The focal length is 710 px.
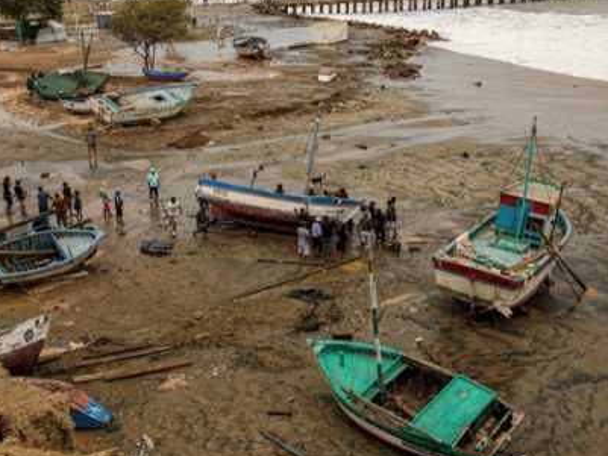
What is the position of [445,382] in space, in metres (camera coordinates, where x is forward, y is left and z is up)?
(12.54, -2.45, -2.68)

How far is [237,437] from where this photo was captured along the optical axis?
1153 centimetres

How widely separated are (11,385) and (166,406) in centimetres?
423

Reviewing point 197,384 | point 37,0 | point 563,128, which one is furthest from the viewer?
point 37,0

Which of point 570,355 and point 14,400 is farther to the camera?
point 570,355

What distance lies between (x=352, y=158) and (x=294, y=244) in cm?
835

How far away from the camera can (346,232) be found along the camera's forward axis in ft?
63.9

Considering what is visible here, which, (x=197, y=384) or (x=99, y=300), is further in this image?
(x=99, y=300)

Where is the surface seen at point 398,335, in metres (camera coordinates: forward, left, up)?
(15.26, -1.99, -2.28)

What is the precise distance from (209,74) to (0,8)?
19388 millimetres

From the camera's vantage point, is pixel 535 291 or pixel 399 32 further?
pixel 399 32

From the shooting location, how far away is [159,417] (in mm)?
11971

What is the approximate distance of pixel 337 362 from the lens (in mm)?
12755

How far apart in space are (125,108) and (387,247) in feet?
56.8

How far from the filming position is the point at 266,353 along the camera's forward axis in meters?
14.3

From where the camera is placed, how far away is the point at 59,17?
57.1m

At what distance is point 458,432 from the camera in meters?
11.1

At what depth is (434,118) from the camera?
3343cm

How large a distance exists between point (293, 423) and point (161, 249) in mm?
8400

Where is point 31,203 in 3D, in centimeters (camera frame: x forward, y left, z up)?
(2274, 880, 78)

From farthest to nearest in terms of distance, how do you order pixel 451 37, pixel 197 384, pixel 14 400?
pixel 451 37, pixel 197 384, pixel 14 400

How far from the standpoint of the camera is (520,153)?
90.3 ft

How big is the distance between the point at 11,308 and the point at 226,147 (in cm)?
1437
